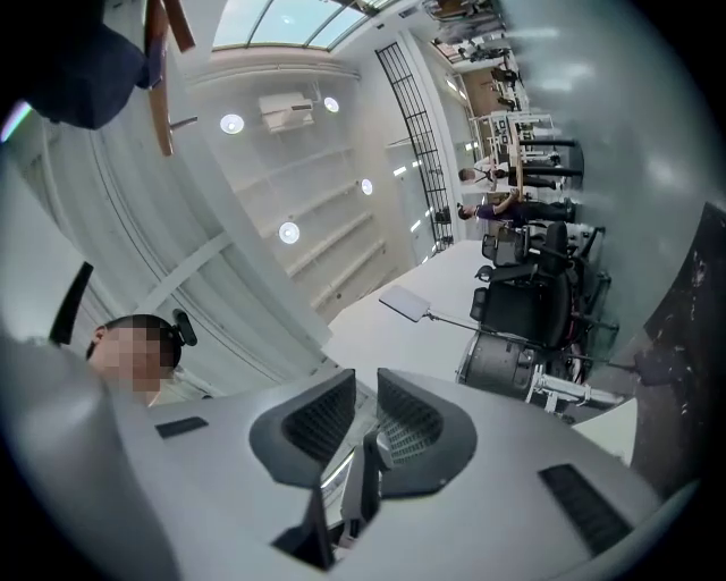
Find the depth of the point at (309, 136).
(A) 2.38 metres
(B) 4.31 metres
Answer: B
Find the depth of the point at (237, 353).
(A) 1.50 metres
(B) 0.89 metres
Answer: A
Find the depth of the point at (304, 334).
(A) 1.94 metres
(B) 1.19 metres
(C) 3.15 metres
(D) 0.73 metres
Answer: A
